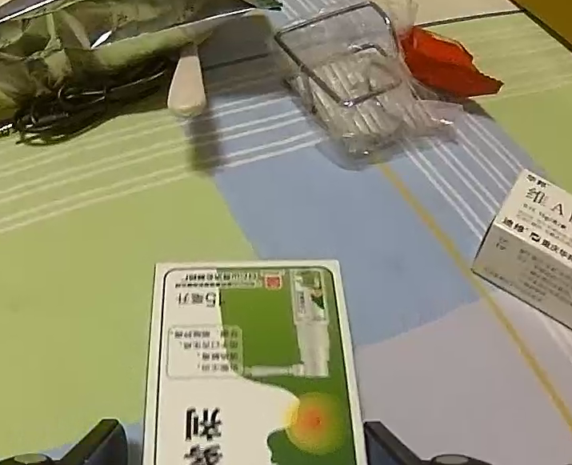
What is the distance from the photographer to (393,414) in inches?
7.09

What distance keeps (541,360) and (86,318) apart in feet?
0.525

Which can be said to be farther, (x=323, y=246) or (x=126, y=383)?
(x=323, y=246)

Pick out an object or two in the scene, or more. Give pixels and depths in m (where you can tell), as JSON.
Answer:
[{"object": "foil bag", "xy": [88, 27], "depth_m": 0.240}, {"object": "clear plastic tray", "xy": [352, 75]}, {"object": "white spoon handle", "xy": [188, 83], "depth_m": 0.235}, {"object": "red packet", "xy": [440, 59], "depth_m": 0.270}]

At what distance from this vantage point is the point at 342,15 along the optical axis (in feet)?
0.908

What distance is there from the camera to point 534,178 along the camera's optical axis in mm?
217

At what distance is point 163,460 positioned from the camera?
0.127 meters

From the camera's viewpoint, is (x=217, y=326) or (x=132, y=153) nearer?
(x=217, y=326)

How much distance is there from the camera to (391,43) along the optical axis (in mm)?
272

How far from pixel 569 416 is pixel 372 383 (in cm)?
7.1

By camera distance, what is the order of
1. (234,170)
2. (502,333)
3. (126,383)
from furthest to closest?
(234,170)
(502,333)
(126,383)

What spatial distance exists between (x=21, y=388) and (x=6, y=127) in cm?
13.6

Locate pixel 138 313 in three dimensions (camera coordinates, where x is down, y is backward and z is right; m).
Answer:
(0.027, -0.198, -0.050)

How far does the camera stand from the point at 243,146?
25.7 cm

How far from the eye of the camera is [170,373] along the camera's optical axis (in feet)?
0.478

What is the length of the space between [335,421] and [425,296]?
0.282 feet

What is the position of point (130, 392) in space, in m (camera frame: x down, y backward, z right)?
(0.050, -0.179, -0.049)

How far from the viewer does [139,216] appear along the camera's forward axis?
227 mm
